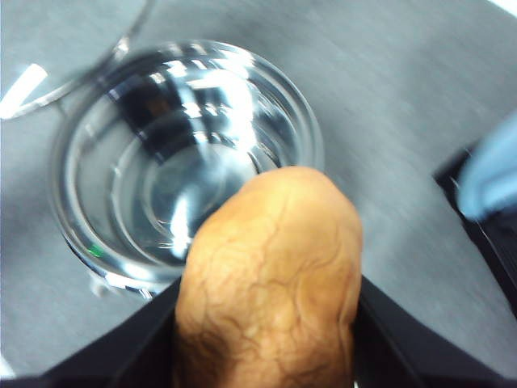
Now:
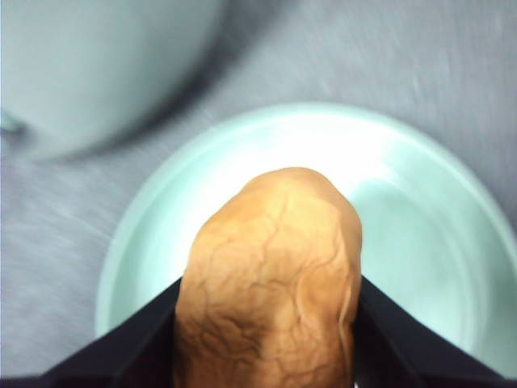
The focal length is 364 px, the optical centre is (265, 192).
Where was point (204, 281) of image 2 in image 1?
moved
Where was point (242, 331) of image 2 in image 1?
moved
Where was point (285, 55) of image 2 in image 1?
hidden
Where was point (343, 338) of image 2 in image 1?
on the gripper
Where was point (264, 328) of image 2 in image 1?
moved
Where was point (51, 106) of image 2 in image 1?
hidden
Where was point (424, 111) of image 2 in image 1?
hidden
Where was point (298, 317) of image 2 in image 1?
moved
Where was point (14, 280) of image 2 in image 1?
hidden
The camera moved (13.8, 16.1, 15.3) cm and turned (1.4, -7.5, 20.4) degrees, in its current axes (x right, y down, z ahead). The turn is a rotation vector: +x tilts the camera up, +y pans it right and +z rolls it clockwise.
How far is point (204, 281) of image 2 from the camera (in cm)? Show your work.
Same point in image 1: it moved, so can't triangulate
Depth ≈ 8.5 cm
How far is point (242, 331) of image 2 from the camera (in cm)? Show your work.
Same point in image 1: it moved, so can't triangulate
Depth ≈ 7.9 cm
